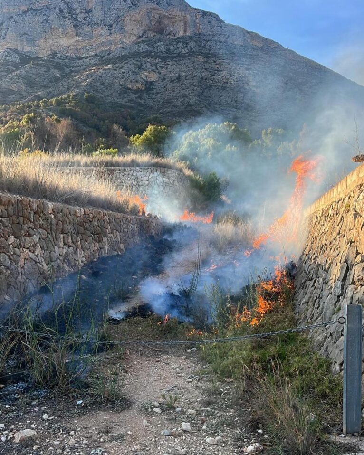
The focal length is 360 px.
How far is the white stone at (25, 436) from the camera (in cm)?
281.8
